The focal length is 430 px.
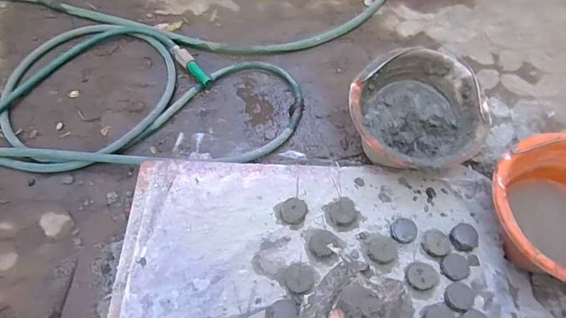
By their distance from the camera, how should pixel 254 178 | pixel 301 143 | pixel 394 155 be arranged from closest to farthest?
pixel 394 155, pixel 254 178, pixel 301 143

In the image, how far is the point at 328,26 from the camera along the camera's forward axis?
106.2 centimetres

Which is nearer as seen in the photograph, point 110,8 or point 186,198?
point 186,198

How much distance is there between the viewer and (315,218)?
755mm

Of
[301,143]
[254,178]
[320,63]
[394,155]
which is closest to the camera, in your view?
[394,155]

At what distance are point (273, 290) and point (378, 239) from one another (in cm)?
19.8

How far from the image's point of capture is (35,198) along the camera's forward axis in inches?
32.49

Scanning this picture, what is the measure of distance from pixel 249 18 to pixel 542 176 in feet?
2.439

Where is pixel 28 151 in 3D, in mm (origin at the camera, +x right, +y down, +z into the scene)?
(-509, -16, 855)

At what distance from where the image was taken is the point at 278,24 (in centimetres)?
106.4

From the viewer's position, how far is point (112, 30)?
3.351 feet

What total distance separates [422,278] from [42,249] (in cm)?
67.3

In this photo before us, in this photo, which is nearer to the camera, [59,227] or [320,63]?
[59,227]

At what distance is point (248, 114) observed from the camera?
3.064 ft

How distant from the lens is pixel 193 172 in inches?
31.17

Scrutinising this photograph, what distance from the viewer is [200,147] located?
0.896 meters

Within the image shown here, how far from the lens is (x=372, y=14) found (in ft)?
3.536

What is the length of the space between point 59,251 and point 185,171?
10.66 inches

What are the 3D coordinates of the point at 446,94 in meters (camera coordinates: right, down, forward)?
(0.327, -0.128, 0.850)

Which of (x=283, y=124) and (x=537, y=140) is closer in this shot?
(x=537, y=140)

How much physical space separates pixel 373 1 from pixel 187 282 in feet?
2.701

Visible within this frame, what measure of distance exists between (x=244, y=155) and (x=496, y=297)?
517 millimetres
